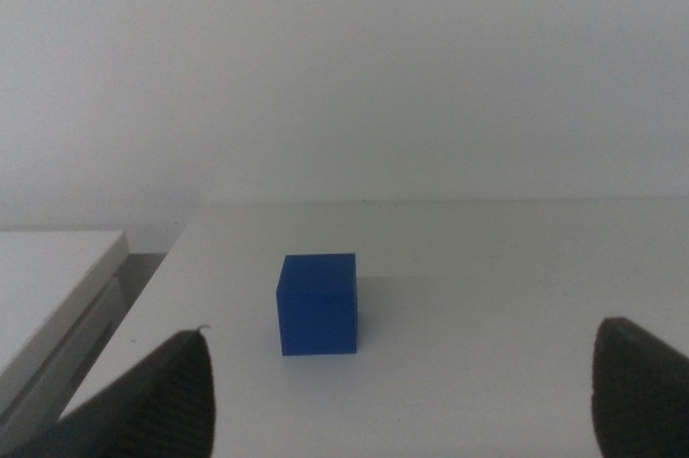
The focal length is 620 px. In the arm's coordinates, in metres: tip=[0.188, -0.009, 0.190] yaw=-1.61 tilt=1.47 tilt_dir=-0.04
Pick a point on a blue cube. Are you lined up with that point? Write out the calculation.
Blue cube: pixel (316, 294)
Spot straight below the gripper: below the image
Offset right in the image ≈ -0.044 m
Offset up in the image ≈ 0.243 m
Image right, in the arm's axes = (cos(yaw), sin(yaw)) = (cos(-1.61), sin(-1.61)) = (-0.039, -0.999)
Image up, in the arm's axes = (-sin(yaw), cos(yaw)) = (0.999, -0.039)
Move = offset right * image right + offset up * image up = -0.044 * (-0.039, -0.999) + 0.243 * (0.999, -0.039) = (0.244, 0.034) m
New position = tip + move = (0.188, -0.009) + (0.244, 0.034) = (0.432, 0.025) m
Length of the move = sqrt(0.244^2 + 0.034^2) = 0.246 m
Lined up (within 0.02 m)? 0.246 >= 0.02, so no
